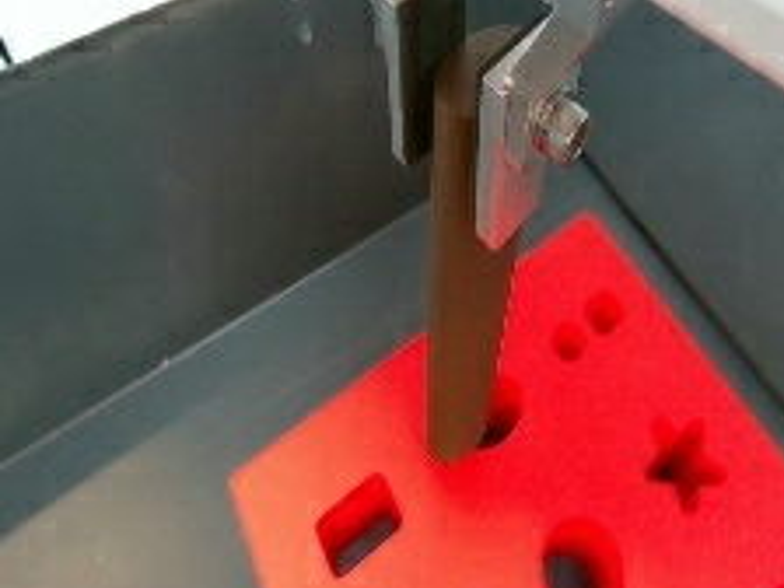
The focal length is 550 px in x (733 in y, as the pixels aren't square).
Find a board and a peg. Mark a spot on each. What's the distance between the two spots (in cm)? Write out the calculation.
Board: at (698, 582), depth ≈ 23.6 cm
Peg: at (463, 288), depth ≈ 17.7 cm
Difference in the image plane ≈ 14.3 cm
Depth difference = 23.6 - 17.7 = 5.9 cm
Distance = sqrt(difference in the image plane^2 + depth difference^2) = sqrt(14.3^2 + 5.9^2) = 15.5 cm
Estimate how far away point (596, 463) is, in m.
0.261
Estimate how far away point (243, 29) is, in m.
0.293
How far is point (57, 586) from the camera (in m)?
0.286
